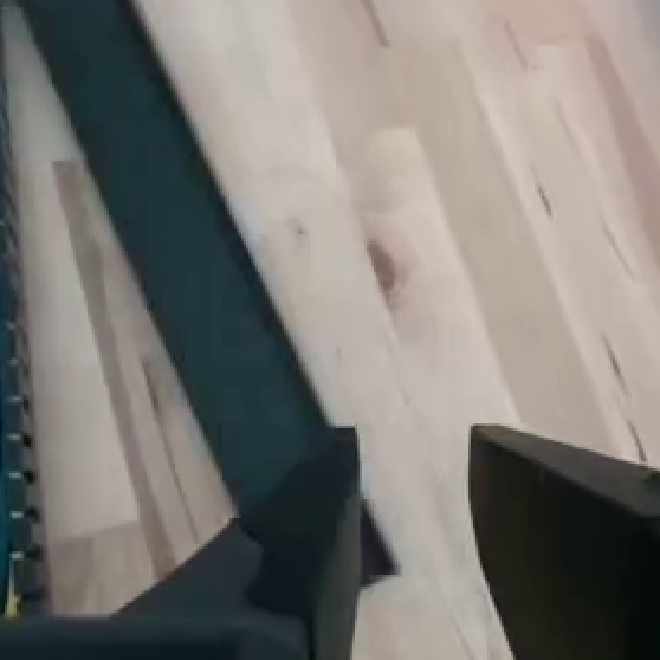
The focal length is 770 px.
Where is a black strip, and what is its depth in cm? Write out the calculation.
Pixel: (259, 412)
Endpoints: (106, 203), (204, 161)
Span in pixels = sqrt((204 - 106)^2 + (203 - 161)^2) = 107 px
True span ≈ 4.9 cm
Distance = focal length * true span / span in pixels = 770 * 4.9 / 107 = 35.3 cm
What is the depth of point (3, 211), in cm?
32.8
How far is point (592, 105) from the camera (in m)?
0.419
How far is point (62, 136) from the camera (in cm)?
35.7
